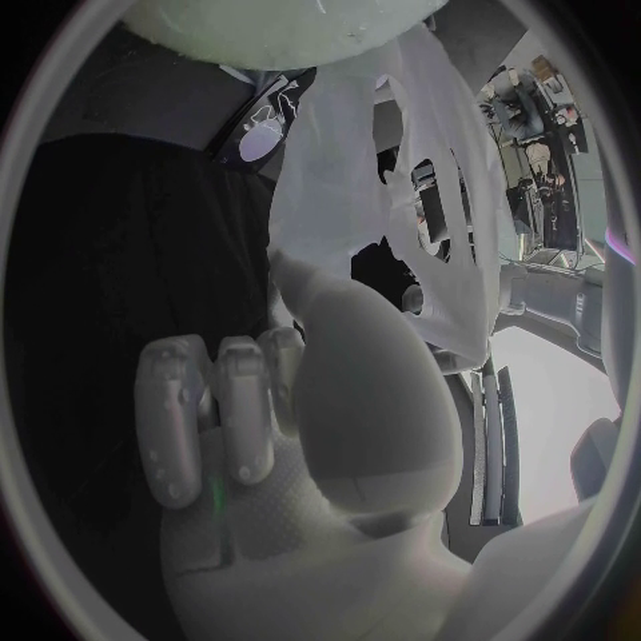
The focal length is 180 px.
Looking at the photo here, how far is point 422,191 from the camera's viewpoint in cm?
109.3

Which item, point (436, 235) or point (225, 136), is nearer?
point (225, 136)

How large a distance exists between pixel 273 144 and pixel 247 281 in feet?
1.536

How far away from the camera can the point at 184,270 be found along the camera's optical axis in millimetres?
424

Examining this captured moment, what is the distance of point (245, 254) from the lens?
68.9 cm

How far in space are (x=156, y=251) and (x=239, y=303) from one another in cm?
32.0

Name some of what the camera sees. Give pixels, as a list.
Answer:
- mask (390, 174)

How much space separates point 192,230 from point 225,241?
14.2 cm

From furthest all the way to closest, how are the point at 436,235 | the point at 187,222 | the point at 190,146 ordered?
the point at 436,235
the point at 187,222
the point at 190,146

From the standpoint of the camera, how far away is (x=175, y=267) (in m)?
0.397

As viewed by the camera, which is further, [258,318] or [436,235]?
[436,235]

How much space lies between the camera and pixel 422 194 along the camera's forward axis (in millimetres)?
1098

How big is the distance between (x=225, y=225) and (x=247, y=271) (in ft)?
0.576

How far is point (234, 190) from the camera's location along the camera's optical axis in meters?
0.675

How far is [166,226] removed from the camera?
1.206 ft

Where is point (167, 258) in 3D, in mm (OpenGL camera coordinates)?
(-395, 132, -373)

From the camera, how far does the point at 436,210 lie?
1.034m

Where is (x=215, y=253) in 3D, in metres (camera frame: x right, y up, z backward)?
(-0.340, 0.183, -0.541)
